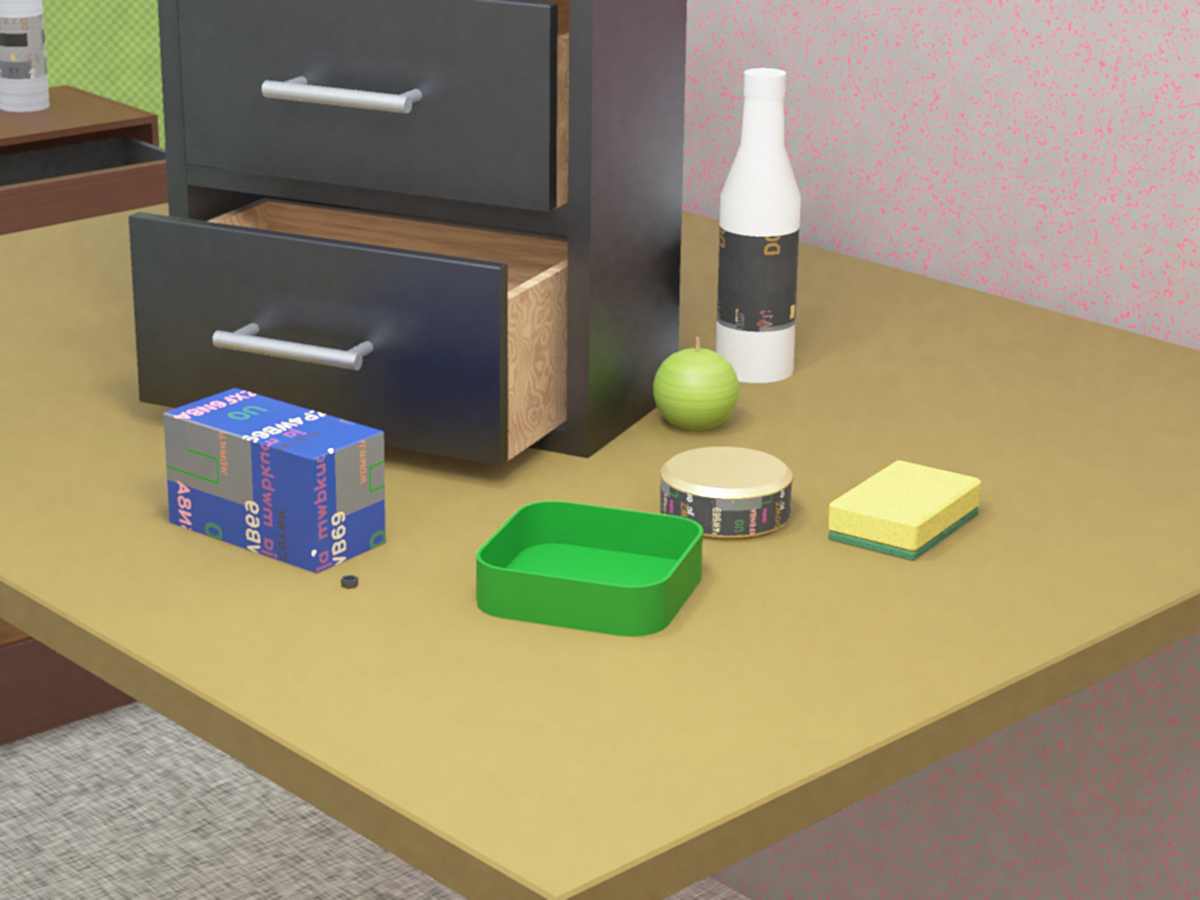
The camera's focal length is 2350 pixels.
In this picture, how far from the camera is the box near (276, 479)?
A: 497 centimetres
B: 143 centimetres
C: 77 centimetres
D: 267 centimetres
B
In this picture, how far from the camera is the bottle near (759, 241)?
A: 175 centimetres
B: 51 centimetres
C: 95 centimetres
A
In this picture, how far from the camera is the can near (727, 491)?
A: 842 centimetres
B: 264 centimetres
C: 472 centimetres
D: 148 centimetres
D
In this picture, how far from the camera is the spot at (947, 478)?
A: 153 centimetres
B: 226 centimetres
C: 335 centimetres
A
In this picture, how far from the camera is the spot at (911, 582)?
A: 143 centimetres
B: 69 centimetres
A
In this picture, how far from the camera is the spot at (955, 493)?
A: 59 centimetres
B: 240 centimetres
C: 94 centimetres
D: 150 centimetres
D
